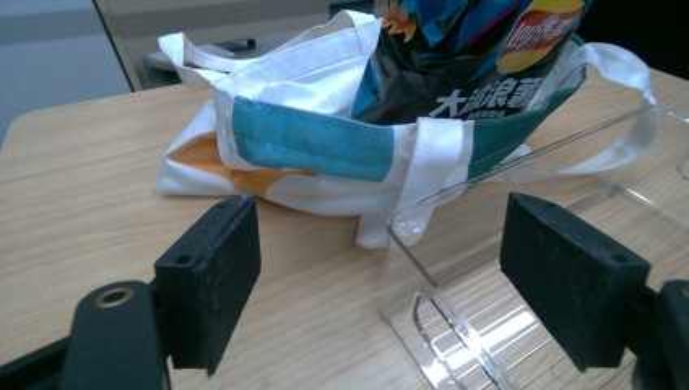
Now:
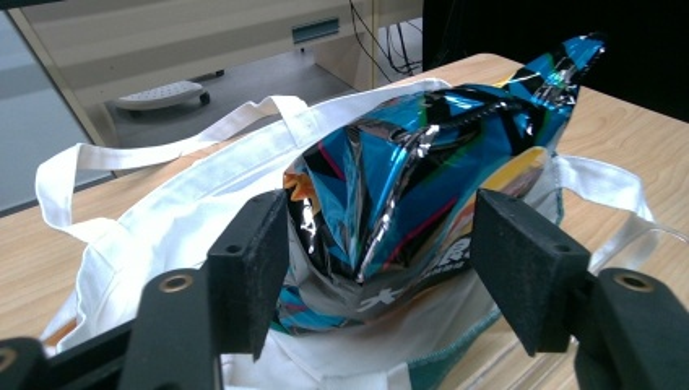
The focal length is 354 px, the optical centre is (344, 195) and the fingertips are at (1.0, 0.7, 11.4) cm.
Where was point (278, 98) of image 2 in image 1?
[351, 12]
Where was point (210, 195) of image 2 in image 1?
[290, 80]
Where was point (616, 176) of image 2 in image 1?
[630, 61]
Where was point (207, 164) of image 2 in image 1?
[290, 53]
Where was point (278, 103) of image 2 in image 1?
[352, 15]
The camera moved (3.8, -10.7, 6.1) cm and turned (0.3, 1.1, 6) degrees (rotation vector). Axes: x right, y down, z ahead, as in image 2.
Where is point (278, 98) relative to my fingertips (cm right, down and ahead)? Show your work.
Match in image 1: (351, 12)
Lens distortion: small
Without the rotation = (351, 12) rotated by (-0.3, -1.1, -6) degrees = (325, 15)
Parallax in y = 15 - 98 = -83 px
Pixels from centre = 15 - 195 = -180 px
Depth = (focal length * move down - pixels from centre * move ahead) / parallax = (354 * (-10.7) - (-180) * 6.1) / (-83) = (-3787.8 - (-1098)) / (-83) = -2689.8 / (-83) = 32.4 cm
Right of the camera = (x - centre x) * depth / focal length = (278 - 344) * 32.4 / 354 = -6.0 cm
Down from the camera = (y - centre y) * depth / focal length = (98 - 195) * 32.4 / 354 = -8.9 cm
Offset = (right, down, depth) - fingertips = (-6.0, -8.9, 32.4) - (1.0, 0.7, 11.4) = (-7.0, -9.6, 21.0) cm
Between the fingers? no
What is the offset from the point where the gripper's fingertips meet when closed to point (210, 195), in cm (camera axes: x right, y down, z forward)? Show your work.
Match in image 1: (290, 80)
Lens distortion: small
Without the rotation = (290, 80) rotated by (-0.3, -1.1, -6) degrees = (271, 88)
Parallax in y = 88 - 195 = -107 px
Pixels from centre = 88 - 195 = -107 px
Depth = (focal length * move down - pixels from centre * move ahead) / parallax = (354 * (-10.7) - (-107) * 6.1) / (-107) = (-3787.8 - (-652.7)) / (-107) = -3135.1 / (-107) = 29.3 cm
Right of the camera = (x - centre x) * depth / focal length = (210 - 344) * 29.3 / 354 = -11.1 cm
Down from the camera = (y - centre y) * depth / focal length = (195 - 195) * 29.3 / 354 = 0.0 cm
Offset = (right, down, depth) - fingertips = (-11.1, 0.0, 29.3) - (1.0, 0.7, 11.4) = (-12.1, -0.7, 17.9) cm
Between the fingers? no
